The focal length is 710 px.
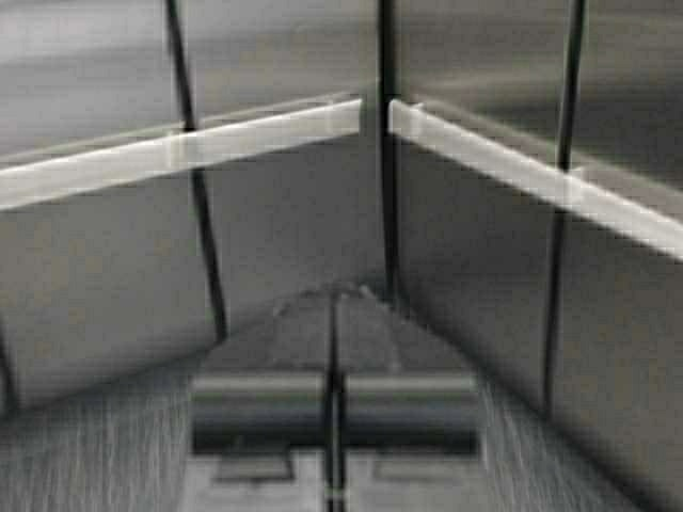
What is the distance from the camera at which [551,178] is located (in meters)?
1.279

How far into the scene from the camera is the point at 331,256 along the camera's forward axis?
1.796m

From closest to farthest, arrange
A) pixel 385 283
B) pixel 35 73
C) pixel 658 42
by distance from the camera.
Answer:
1. pixel 658 42
2. pixel 35 73
3. pixel 385 283

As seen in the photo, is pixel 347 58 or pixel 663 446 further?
pixel 347 58

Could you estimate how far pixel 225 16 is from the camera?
1452 mm

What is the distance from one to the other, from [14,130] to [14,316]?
1.302ft

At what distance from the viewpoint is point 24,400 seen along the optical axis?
5.201 feet

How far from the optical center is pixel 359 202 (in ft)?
5.802

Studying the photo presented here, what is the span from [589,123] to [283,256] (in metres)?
0.819

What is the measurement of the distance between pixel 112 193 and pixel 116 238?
0.334ft

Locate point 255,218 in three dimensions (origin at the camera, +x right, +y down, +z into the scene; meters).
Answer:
(-0.205, -0.137, 1.660)

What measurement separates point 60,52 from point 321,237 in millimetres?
718

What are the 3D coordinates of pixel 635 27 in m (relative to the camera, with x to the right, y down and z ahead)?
(0.429, -0.367, 1.037)

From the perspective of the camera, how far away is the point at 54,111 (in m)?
1.381

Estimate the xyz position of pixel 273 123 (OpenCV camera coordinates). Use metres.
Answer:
(-0.155, -0.345, 1.589)

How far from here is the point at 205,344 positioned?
1.734m

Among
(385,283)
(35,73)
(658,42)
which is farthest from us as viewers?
(385,283)

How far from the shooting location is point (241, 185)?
5.286 ft

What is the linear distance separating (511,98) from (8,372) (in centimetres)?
120.1

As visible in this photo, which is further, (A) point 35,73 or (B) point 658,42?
(A) point 35,73

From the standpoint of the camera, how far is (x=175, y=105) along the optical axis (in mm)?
1478

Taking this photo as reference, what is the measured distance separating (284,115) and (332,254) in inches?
15.03

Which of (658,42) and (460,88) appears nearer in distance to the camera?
(658,42)
